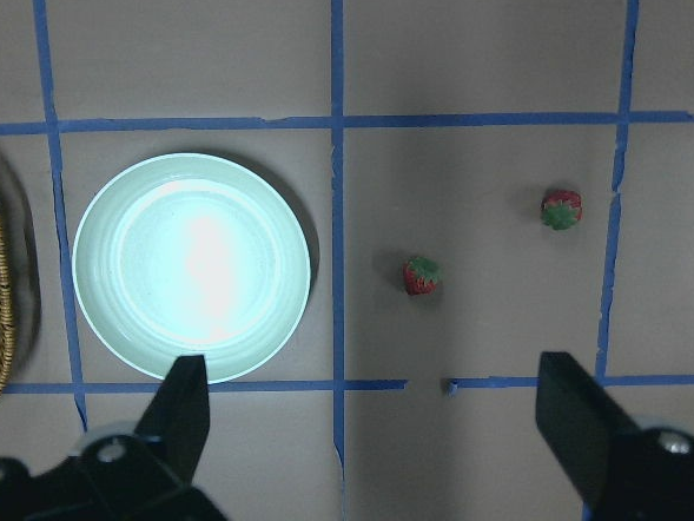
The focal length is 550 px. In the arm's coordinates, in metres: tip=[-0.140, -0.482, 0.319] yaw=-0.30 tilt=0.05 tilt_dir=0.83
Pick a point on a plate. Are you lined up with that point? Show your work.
Plate: pixel (190, 258)
Spot straight below the gripper: (346, 221)
Gap right in the image ≈ -0.134 m
Gap up in the image ≈ -0.029 m
Image right, in the arm's axes = (cos(yaw), sin(yaw)) = (cos(-0.30), sin(-0.30)) = (0.955, -0.296)
Image up, in the arm's axes = (-sin(yaw), cos(yaw)) = (0.296, 0.955)
Move = gap right × image right + gap up × image up = -0.134 × (0.955, -0.296) + (-0.029) × (0.296, 0.955) = (-0.137, 0.012) m
Goal = tip + move = (-0.140, -0.482) + (-0.137, 0.012) = (-0.277, -0.470) m
Length of the move = √((-0.137)² + 0.012²) = 0.138 m
Lined up (within 0.02 m)? 0.138 ≥ 0.02, so no
